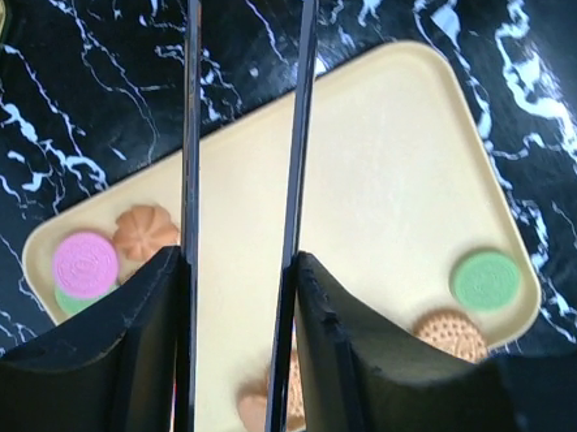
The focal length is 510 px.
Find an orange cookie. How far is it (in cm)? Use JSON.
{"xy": [448, 331], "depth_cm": 34.5}
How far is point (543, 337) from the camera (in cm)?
36.4
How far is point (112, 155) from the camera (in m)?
0.335
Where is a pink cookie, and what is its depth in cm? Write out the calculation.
Location: (86, 268)
Edges: (85, 232), (85, 298)
Size in pixels = 298 - 232 = 66 px
Physical size ≈ 4.4 cm
Distance = focal length * physical size / size in pixels = 510 * 4.4 / 66 = 34.0 cm
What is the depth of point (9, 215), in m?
0.346
